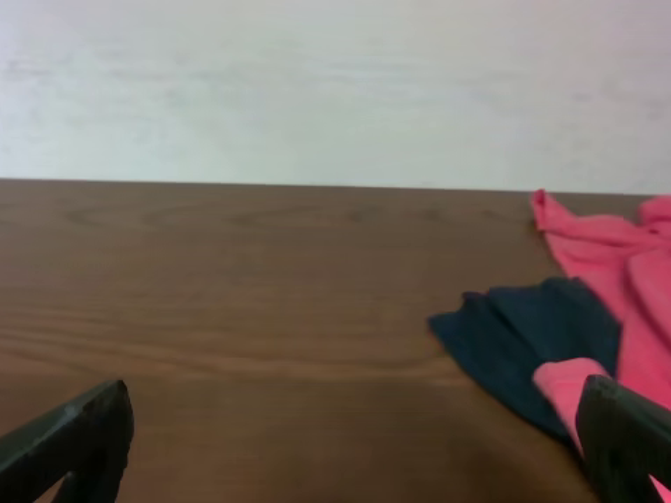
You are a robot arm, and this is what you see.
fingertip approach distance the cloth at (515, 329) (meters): 0.224
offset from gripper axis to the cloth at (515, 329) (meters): right: 0.126 / down: 0.131
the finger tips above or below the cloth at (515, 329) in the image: below
